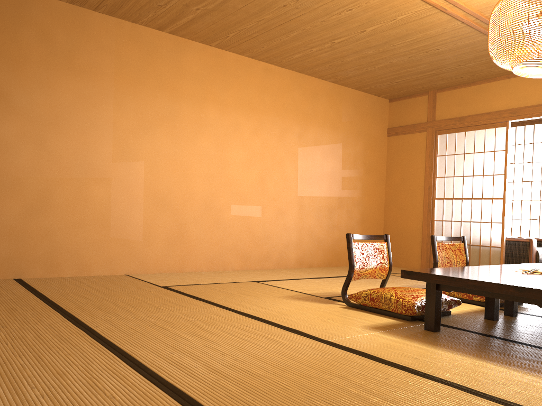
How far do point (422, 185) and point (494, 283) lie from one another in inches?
171

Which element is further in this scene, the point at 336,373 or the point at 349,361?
the point at 349,361

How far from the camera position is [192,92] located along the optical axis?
16.6 feet

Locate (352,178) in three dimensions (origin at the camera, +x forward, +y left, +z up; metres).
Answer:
(6.64, -1.16, 0.48)

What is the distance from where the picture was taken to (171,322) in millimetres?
2713

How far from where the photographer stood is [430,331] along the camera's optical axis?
9.18ft

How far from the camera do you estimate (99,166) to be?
4.48m

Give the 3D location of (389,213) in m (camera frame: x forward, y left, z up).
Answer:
(7.00, -1.76, -0.01)

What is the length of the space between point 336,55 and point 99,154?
2800 millimetres

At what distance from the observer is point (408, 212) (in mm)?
6728

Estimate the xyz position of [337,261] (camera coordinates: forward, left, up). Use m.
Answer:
(6.48, -0.92, -0.69)

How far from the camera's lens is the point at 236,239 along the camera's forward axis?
5.46 m

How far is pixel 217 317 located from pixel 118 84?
2781 millimetres

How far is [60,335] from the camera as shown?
232cm

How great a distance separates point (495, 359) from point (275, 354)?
1073 millimetres

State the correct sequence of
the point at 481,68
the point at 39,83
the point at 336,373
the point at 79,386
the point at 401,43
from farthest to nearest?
the point at 481,68, the point at 401,43, the point at 39,83, the point at 336,373, the point at 79,386

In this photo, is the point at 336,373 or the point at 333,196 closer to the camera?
the point at 336,373

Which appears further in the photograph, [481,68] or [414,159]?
[414,159]

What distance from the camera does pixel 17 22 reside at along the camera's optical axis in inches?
159

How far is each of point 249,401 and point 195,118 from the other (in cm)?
393

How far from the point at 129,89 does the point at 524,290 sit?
3.88 m

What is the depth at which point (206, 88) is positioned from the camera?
17.0ft

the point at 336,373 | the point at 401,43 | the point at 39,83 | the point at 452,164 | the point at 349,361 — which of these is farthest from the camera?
the point at 452,164
